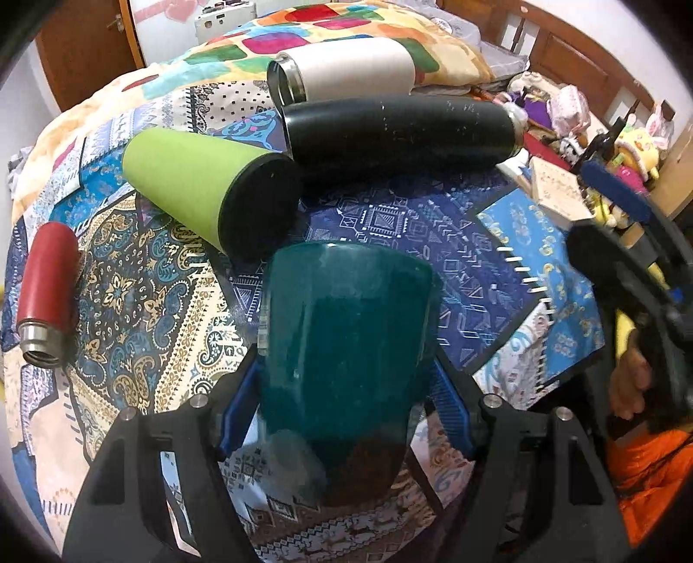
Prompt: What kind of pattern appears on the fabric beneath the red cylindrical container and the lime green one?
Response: Patchwork with paisley and geometric designs

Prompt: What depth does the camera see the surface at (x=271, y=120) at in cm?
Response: 23.7

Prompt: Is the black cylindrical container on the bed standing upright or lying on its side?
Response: The black cylindrical container is lying on its side.

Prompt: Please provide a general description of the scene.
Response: Several cylindrical containers in different colours rest on a bed covered with patterned fabric, while a black gripper with blue parts is positioned around a teal one. A colourful bedspread and a wooden headboard are visible towards the back. A cluttered collection of small items, including toys, lies on the right.

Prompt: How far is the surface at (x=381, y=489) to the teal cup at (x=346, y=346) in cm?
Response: 6.9

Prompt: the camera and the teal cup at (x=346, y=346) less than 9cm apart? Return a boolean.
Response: true

